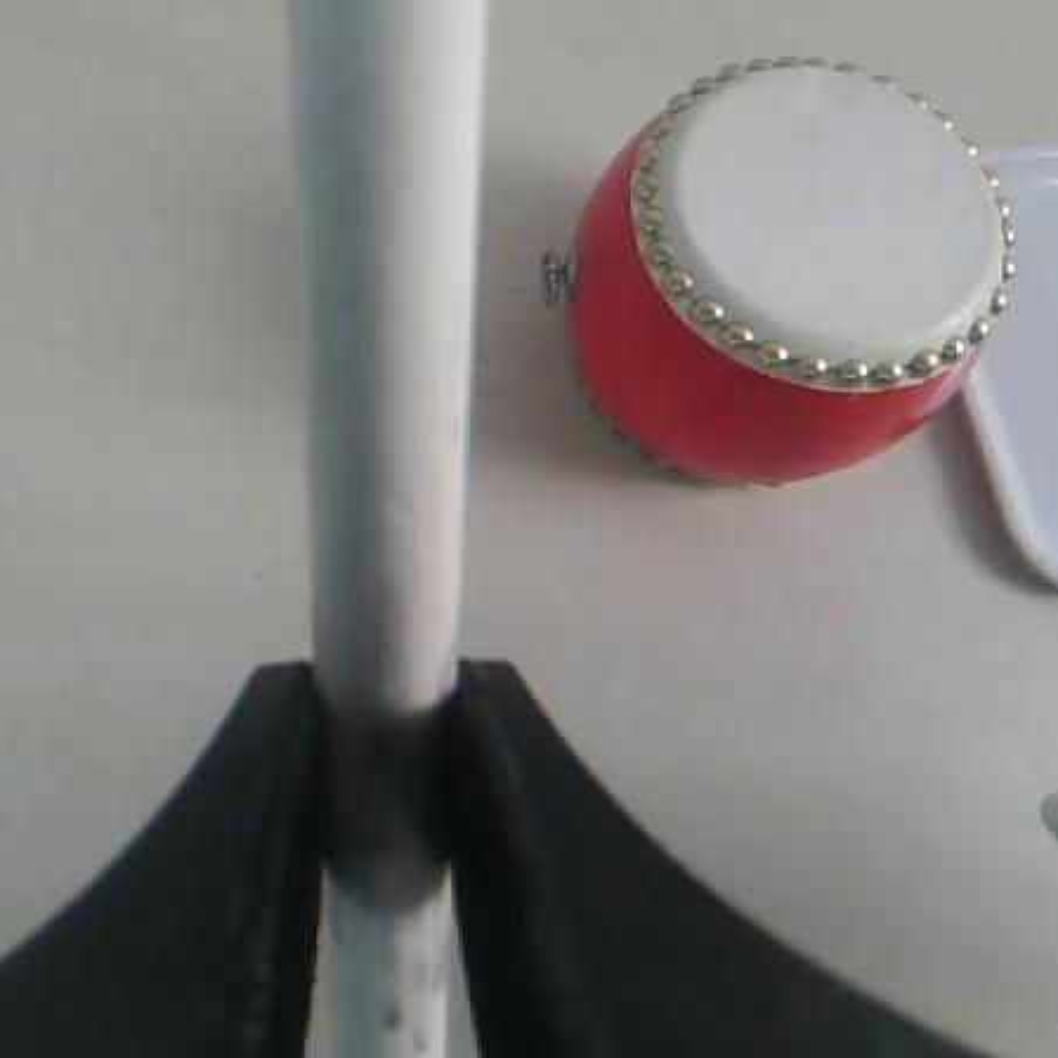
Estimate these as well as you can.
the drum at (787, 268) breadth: 0.131 m
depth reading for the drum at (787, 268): 0.355 m
